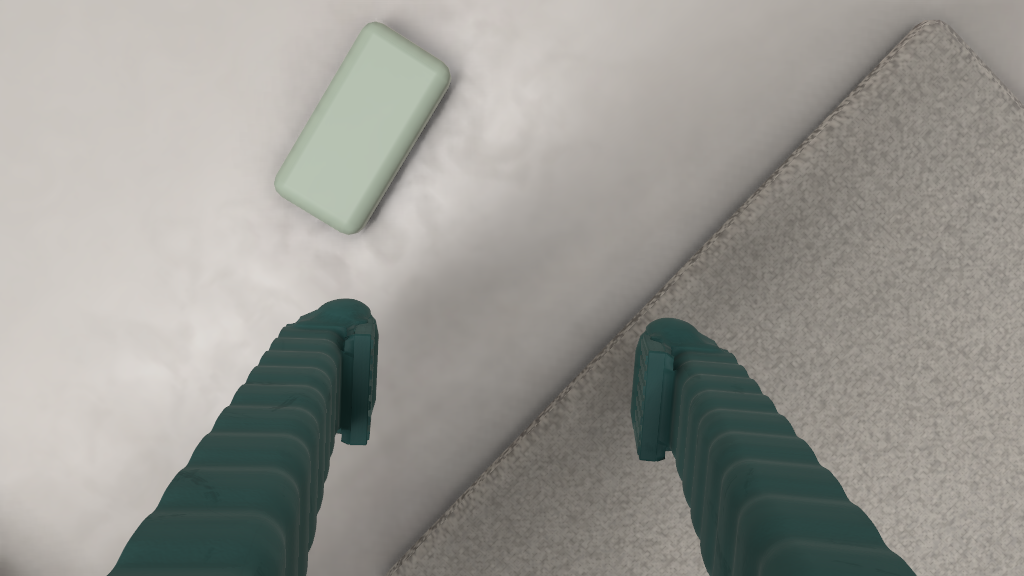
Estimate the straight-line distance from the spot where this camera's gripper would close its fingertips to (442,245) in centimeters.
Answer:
14.4

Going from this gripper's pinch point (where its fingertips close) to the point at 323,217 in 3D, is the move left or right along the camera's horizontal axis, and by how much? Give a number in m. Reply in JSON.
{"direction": "left", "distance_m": 0.092}

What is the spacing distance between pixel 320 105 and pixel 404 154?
0.047 meters

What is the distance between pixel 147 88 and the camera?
414mm

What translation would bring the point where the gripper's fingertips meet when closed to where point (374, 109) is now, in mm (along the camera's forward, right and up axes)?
(95, -65, 120)

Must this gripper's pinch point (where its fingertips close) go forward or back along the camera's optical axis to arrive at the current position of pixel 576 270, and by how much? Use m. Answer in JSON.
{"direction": "forward", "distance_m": 0.133}

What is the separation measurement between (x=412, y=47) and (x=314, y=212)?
94mm

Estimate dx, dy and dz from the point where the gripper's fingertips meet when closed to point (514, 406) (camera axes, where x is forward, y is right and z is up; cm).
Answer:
(14.0, 0.4, -3.2)

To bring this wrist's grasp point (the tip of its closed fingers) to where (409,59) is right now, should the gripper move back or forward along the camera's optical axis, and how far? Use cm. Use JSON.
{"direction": "forward", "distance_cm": 9.3}

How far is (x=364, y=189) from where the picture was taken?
40.1cm

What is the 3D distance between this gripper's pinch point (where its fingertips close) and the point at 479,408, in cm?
14.4

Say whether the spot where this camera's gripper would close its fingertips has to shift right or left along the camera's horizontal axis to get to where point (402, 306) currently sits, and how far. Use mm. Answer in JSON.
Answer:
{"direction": "left", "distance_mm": 56}

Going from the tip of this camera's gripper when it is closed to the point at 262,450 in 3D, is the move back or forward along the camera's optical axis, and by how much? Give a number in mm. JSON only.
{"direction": "back", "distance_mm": 146}

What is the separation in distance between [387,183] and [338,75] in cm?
5.7

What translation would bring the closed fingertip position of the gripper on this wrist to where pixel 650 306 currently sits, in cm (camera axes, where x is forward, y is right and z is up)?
(12.0, 7.4, 2.3)

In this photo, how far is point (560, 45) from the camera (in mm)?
420

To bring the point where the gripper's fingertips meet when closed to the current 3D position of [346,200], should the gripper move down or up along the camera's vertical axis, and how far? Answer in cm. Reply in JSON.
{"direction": "up", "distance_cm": 7.6}

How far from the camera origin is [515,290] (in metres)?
0.434

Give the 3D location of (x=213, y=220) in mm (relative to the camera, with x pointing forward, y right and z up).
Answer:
(423, -156, 35)

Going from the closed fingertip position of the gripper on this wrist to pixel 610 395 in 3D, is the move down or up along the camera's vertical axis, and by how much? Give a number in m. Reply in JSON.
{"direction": "down", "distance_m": 0.023}
